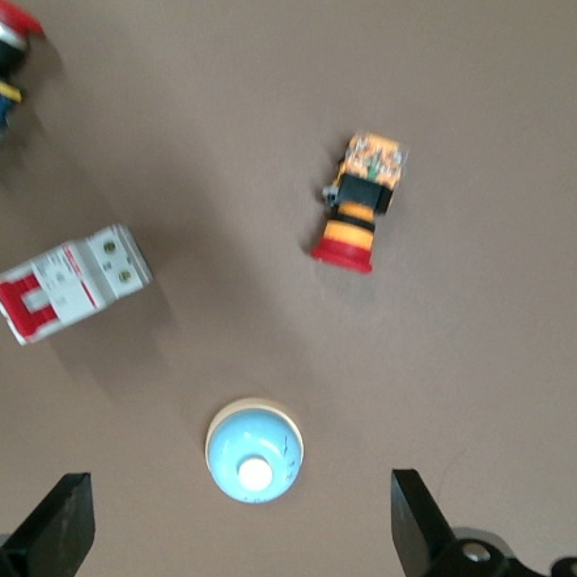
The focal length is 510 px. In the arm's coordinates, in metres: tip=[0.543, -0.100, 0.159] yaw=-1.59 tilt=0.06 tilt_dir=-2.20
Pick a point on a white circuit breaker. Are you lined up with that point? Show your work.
White circuit breaker: pixel (69, 283)
Spot straight below the gripper: (242, 347)
Error right in the image: about -0.085 m
Error up in the image: about 0.052 m
Image right, in the arm's axes = (cos(yaw), sin(yaw)) = (cos(-1.59), sin(-1.59)) = (-0.019, -1.000)
Image up, in the arm's axes = (-sin(yaw), cos(yaw)) = (1.000, -0.019)
Move = error right * image right + error up * image up = -0.085 * (-0.019, -1.000) + 0.052 * (1.000, -0.019) = (0.054, 0.084) m
New position = tip + move = (0.543, -0.100) + (0.054, 0.084) = (0.597, -0.016) m
Length of the move = sqrt(0.054^2 + 0.084^2) = 0.100 m
Lined up (within 0.02 m)? 0.100 >= 0.02, so no
